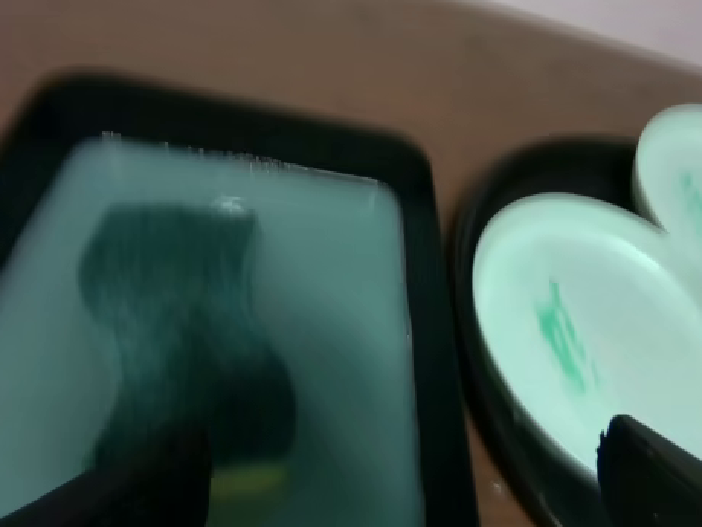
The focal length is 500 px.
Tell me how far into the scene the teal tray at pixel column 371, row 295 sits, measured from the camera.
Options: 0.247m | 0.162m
0.247m
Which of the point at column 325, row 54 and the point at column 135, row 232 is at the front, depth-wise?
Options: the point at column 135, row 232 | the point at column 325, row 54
the point at column 135, row 232
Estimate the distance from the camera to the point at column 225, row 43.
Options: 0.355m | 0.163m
0.355m
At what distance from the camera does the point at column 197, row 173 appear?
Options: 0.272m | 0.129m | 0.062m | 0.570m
0.272m
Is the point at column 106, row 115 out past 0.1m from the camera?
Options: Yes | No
Yes
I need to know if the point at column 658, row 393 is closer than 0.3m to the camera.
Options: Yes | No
Yes
